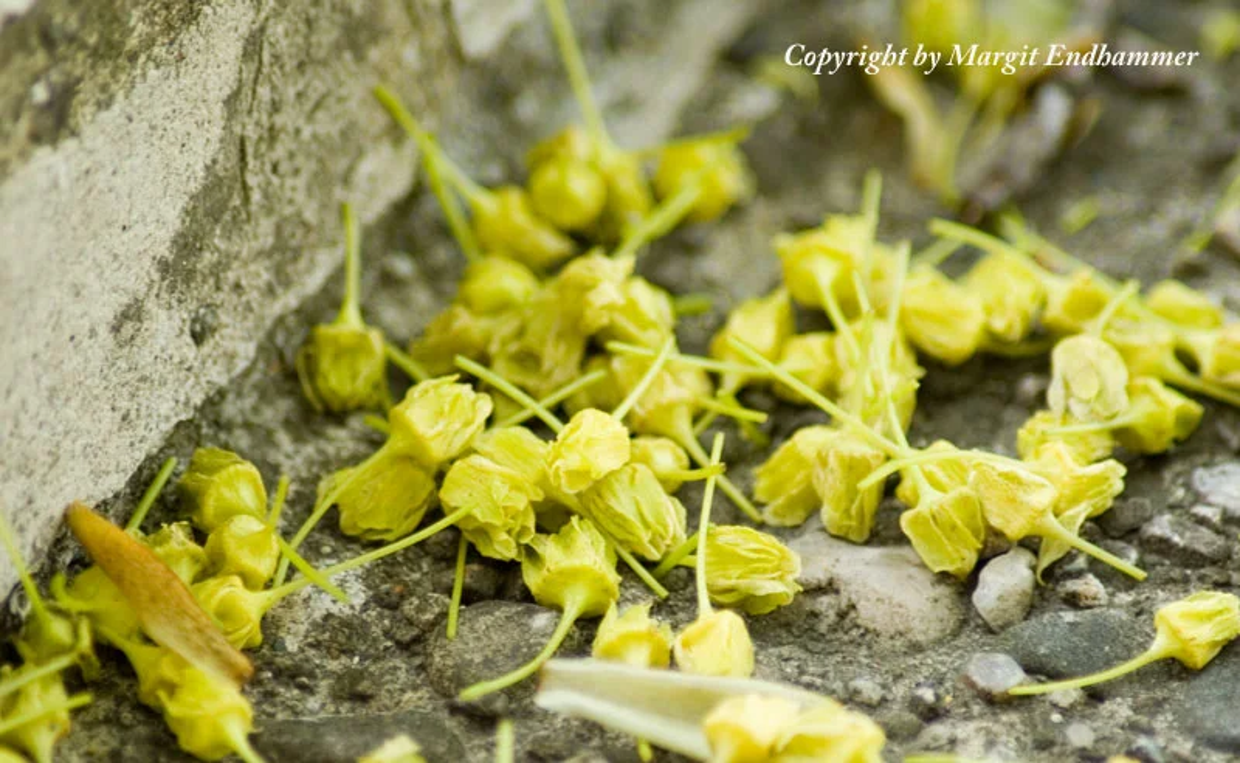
<question>Length of the brown dried leaf near <157, 596> (longest side) (centimeters)? Digits only.</question>
<answer>1.6</answer>
<question>I'd like to know the width of the brown dried leaf near <157, 596>. (Unit: centimeters) Digits only.</question>
<answer>0.4</answer>
<question>what depth is the brown dried leaf near <157, 596> at
(Unit: centimeters) Digits only.</question>
<answer>13.1</answer>
